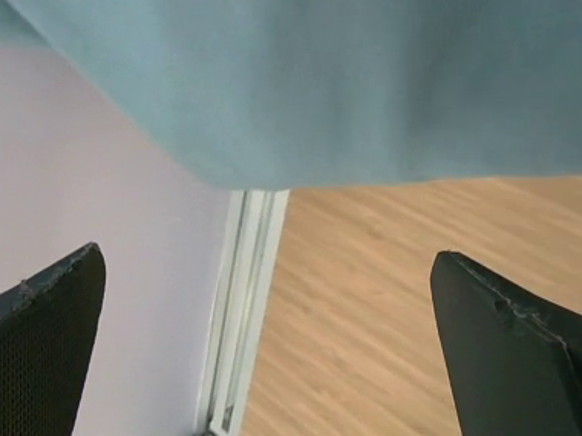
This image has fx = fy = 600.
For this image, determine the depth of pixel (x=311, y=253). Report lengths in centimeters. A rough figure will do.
It's about 35 centimeters away.
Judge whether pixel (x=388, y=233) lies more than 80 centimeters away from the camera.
No.
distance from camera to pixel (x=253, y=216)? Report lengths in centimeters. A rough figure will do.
Around 40 centimeters.
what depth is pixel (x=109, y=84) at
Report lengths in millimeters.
Maybe 227 millimeters.
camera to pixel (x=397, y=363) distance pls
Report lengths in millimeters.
It's roughly 339 millimeters from the lens.
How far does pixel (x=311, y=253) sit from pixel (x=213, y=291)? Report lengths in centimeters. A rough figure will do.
~16 centimeters
